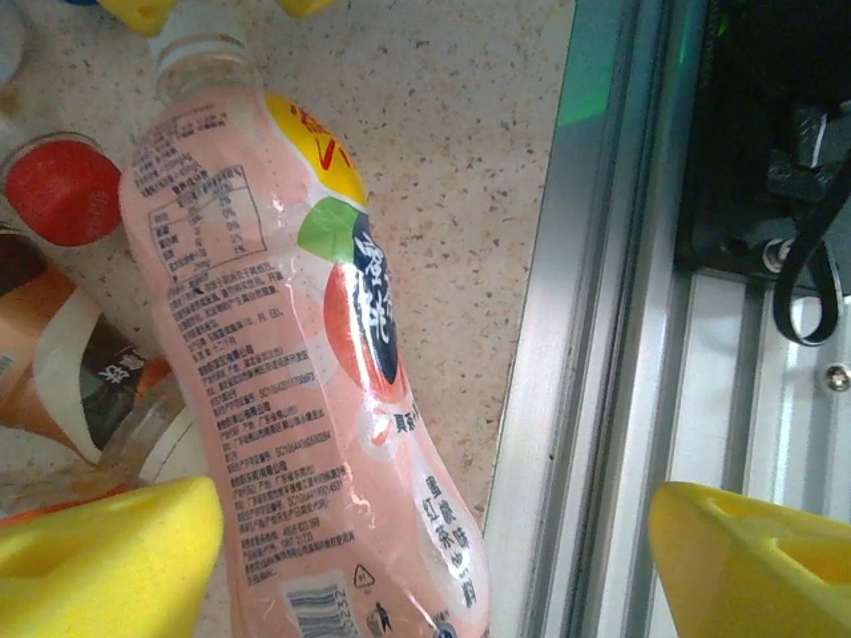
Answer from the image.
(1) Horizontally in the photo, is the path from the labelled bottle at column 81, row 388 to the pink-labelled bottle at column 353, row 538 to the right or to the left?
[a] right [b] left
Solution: a
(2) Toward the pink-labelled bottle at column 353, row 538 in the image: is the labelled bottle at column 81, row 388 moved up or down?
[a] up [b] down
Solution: b
